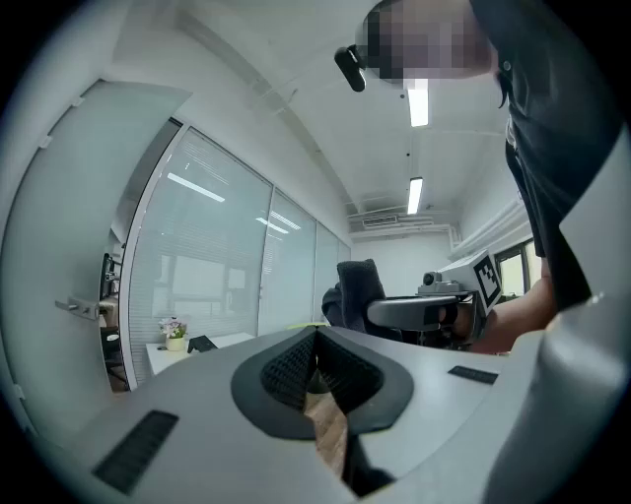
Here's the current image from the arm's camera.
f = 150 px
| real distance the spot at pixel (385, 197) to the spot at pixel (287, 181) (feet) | 8.2 |
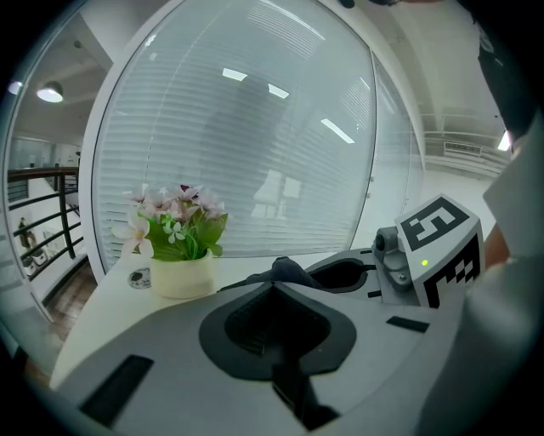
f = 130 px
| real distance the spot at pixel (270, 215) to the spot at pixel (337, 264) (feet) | 0.9 |
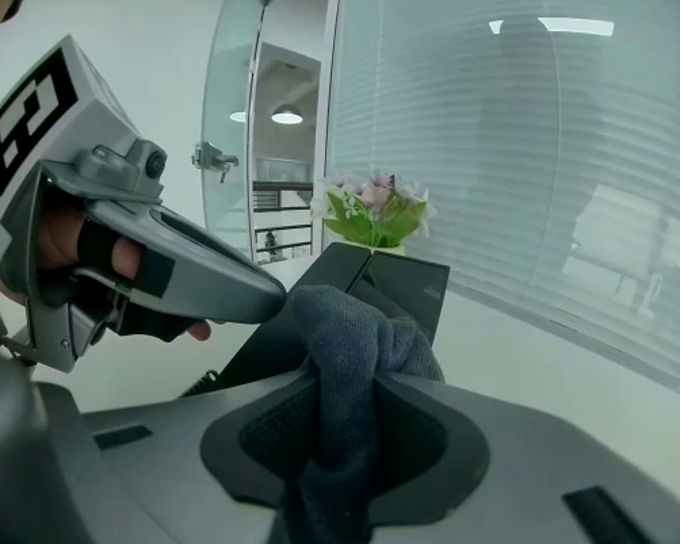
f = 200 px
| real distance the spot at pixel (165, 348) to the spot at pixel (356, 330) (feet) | 0.8 |
